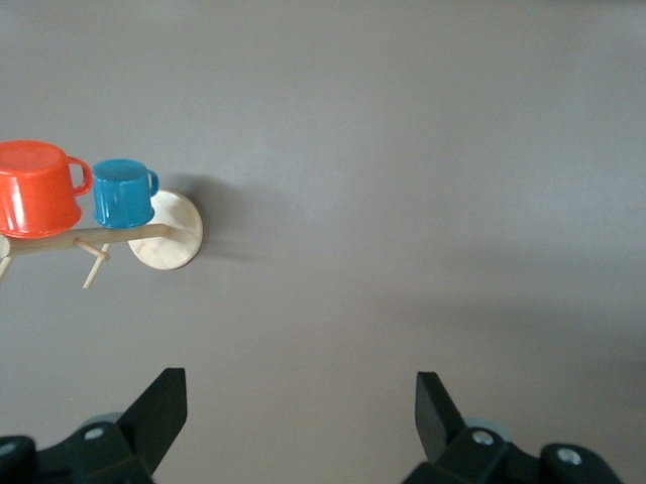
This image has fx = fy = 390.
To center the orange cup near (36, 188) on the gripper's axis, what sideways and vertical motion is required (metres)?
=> In gripper coordinates, pointing the fingers straight at the orange cup near (36, 188) calls for a shift of 0.248 m to the left and 0.098 m up.
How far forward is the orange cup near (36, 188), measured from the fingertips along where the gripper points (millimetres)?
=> Around 190 mm to go.
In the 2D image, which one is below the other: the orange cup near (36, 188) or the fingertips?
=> The fingertips appear below the orange cup near (36, 188) in the 2D image.
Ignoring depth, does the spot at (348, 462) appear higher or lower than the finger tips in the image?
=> In the image, the spot at (348, 462) appears lower than the finger tips.
